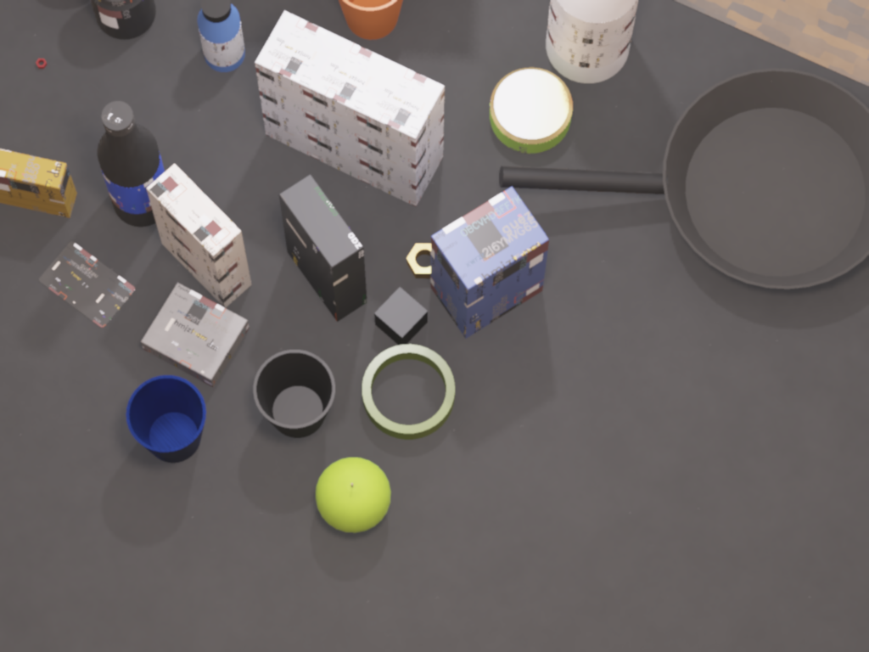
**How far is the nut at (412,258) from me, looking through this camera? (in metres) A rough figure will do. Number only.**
2.7

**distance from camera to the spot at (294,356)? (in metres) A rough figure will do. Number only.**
2.7

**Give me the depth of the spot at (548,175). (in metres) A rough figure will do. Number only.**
2.7

